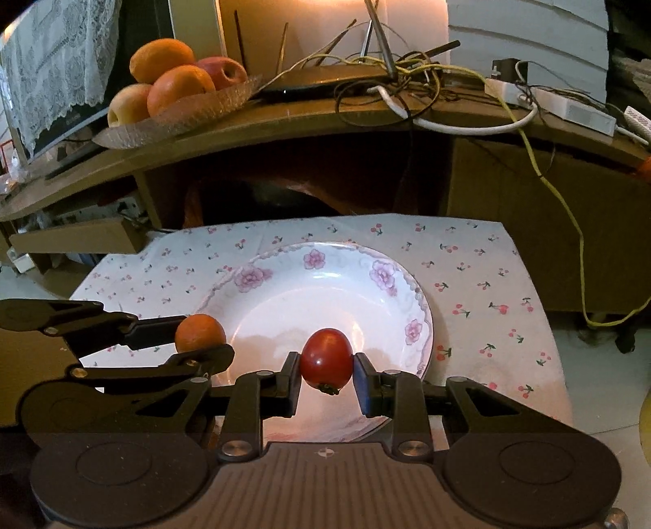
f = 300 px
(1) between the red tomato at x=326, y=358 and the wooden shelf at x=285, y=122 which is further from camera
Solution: The wooden shelf is more distant.
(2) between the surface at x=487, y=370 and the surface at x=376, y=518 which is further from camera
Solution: The surface at x=487, y=370 is more distant.
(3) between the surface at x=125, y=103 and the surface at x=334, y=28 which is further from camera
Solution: The surface at x=334, y=28 is more distant.
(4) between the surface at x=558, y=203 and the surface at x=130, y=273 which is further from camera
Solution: The surface at x=130, y=273 is more distant.
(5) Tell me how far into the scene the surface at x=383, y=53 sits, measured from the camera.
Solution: The depth is 34.1 cm.
